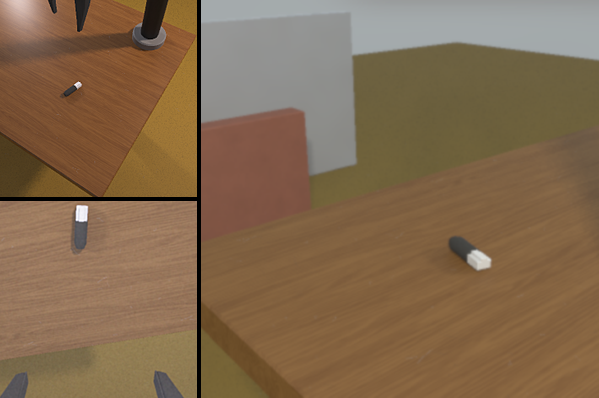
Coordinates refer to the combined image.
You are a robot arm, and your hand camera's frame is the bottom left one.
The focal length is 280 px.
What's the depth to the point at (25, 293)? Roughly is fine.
0.36 metres.

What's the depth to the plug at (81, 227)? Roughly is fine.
0.30 metres.

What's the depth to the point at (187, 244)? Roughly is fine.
0.33 metres.

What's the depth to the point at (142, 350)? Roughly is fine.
1.21 metres.

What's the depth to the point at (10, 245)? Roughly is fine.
0.32 metres.

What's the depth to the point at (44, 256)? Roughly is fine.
0.33 metres.

